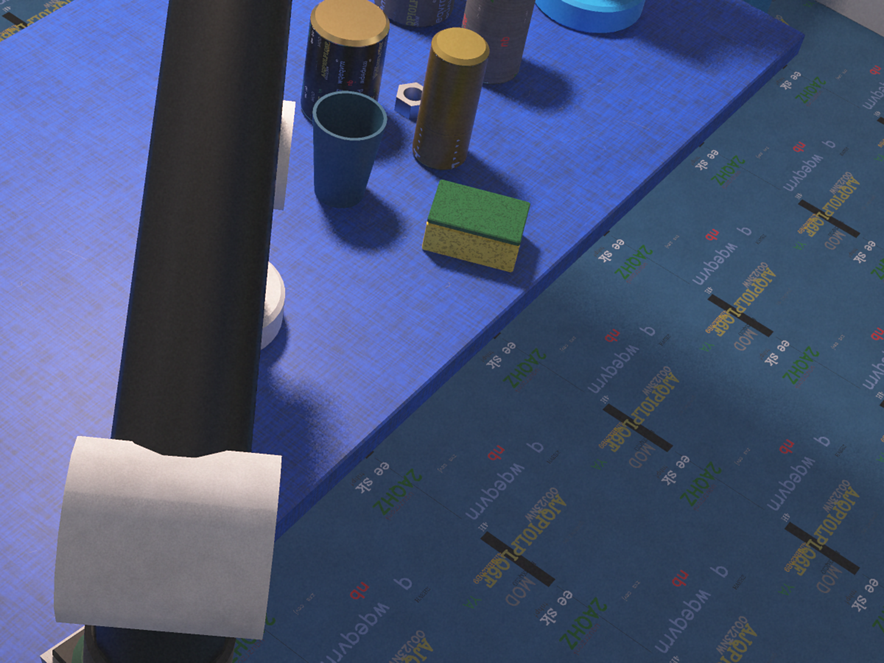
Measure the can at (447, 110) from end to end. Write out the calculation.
Physical size ≈ 13.8 cm
Opposite edges: (436, 169), (464, 29)
Apparent size = √((464 - 436)² + (169 - 29)²) = 143 px
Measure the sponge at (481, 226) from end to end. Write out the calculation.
Physical size ≈ 8.5 cm
Opposite edges: (429, 213), (522, 237)
Apparent size = √((522 - 429)² + (237 - 213)²) = 96 px
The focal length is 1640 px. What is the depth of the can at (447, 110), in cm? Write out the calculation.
Distance = focal length · physical size / apparent size = 1640 · 13.8 / 143 = 158.3 cm
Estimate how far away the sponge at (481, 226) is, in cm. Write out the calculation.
Distance = focal length · physical size / apparent size = 1640 · 8.5 / 96 = 145.2 cm
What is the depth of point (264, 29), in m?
0.834
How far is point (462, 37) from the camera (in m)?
1.484
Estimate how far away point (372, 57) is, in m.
1.515
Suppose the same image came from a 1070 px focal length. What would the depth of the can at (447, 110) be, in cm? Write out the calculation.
Distance = focal length · physical size / apparent size = 1070 · 13.8 / 143 = 103.3 cm
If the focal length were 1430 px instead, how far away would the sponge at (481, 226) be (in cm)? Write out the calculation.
Distance = focal length · physical size / apparent size = 1430 · 8.5 / 96 = 126.6 cm
